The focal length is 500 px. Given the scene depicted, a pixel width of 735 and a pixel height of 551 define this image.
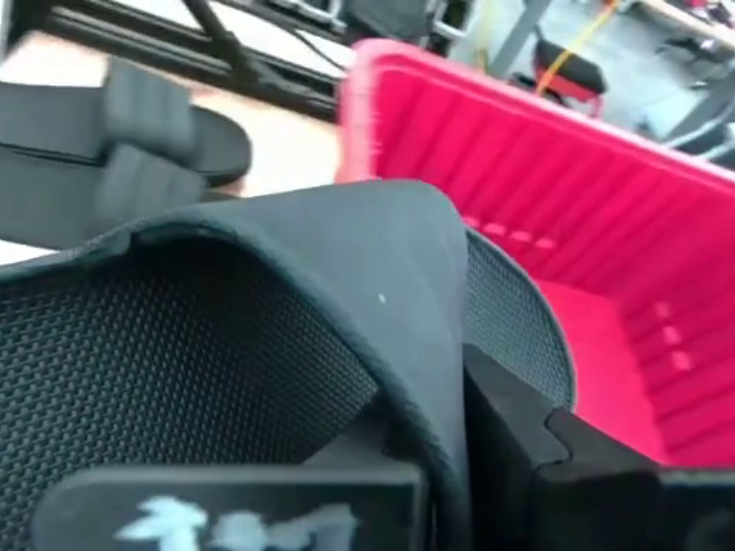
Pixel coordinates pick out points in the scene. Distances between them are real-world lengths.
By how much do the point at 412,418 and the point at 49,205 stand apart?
424mm

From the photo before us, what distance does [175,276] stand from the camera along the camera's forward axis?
0.358 ft

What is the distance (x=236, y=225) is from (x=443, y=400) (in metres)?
0.038

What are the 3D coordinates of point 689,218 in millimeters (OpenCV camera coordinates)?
(324, -58, 477)

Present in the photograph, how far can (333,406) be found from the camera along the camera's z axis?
0.122 meters

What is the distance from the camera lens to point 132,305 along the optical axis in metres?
0.107

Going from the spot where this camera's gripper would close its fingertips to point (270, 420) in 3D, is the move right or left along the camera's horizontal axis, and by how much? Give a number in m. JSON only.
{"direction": "left", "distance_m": 0.040}

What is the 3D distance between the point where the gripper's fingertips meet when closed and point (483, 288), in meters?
0.043

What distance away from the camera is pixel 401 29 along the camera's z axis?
54.3 cm

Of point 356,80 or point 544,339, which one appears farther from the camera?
point 356,80

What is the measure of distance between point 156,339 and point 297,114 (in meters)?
0.543

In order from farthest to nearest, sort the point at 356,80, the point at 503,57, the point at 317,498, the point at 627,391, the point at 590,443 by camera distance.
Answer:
the point at 503,57, the point at 627,391, the point at 356,80, the point at 590,443, the point at 317,498

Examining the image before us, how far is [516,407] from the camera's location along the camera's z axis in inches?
2.83

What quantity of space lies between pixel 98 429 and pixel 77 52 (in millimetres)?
562

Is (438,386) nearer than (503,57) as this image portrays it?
Yes

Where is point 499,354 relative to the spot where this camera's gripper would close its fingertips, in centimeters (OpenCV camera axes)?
(2.2, 0.4, 3.6)

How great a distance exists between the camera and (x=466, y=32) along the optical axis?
212.0 cm

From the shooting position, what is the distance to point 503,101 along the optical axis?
0.392m

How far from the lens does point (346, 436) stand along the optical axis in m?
0.065

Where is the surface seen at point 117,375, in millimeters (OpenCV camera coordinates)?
(-53, 21, 107)

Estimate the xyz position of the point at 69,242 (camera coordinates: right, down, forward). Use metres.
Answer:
(-0.225, -0.025, 0.385)

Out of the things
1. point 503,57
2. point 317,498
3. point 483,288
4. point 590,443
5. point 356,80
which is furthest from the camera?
point 503,57

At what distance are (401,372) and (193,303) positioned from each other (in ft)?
0.210

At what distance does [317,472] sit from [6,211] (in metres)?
0.442

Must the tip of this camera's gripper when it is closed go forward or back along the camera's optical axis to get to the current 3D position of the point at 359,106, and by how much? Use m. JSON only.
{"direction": "forward", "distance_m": 0.210}

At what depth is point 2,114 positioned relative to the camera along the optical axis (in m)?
0.429

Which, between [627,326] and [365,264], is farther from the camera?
[627,326]
